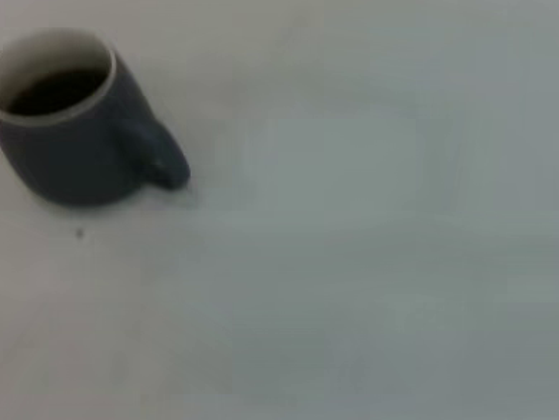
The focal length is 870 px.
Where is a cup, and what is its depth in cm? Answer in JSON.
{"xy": [70, 138], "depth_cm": 52.3}
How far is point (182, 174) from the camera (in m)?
0.58
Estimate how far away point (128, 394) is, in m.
0.51
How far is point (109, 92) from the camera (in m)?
0.52
